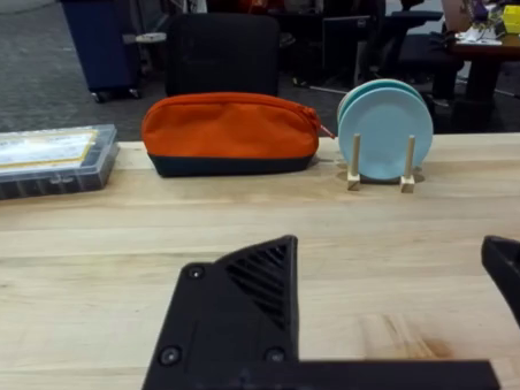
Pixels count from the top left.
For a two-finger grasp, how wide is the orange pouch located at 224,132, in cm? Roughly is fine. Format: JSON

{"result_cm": 11}

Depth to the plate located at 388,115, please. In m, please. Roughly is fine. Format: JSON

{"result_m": 0.50}

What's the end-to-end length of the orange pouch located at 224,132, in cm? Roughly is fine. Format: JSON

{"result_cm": 23}

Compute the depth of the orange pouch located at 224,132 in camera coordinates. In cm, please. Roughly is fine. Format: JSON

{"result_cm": 55}

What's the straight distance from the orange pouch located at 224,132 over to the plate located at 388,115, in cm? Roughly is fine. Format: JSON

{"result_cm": 21}

